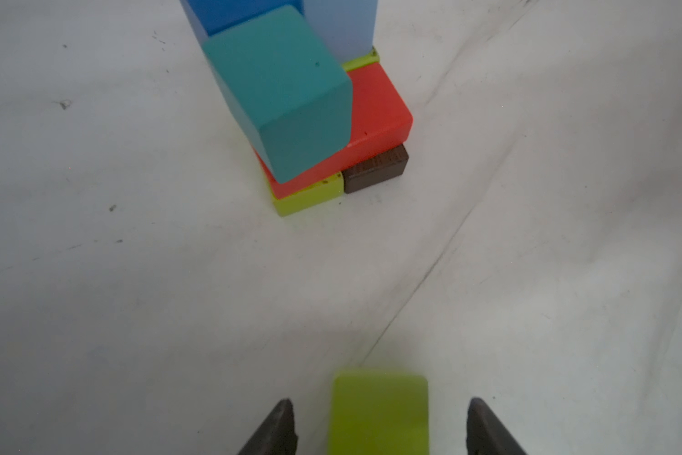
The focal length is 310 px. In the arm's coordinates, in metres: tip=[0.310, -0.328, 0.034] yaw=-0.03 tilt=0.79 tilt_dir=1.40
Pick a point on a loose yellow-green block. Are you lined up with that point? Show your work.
Loose yellow-green block: pixel (377, 433)
Where the gripper would land if lowered vertically: (378, 419)
Error right in the image ≈ -0.001 m
Error up in the image ≈ -0.004 m
Image right, in the arm's axes = (cos(yaw), sin(yaw)) = (cos(-0.03), sin(-0.03)) = (1.000, -0.030)
Image up, in the arm's axes = (-sin(yaw), cos(yaw)) = (0.030, 1.000)
Move = error right · image right + error up · image up = -0.001 · (1.000, -0.030) + (-0.004) · (0.030, 1.000) = (-0.001, -0.004) m
New position = tip + move = (0.310, -0.328) + (-0.001, -0.004) = (0.309, -0.332) m
Length of the move = √((-0.001)² + (-0.004)²) = 0.004 m
Lined up (within 0.02 m)? 0.004 < 0.02, so yes
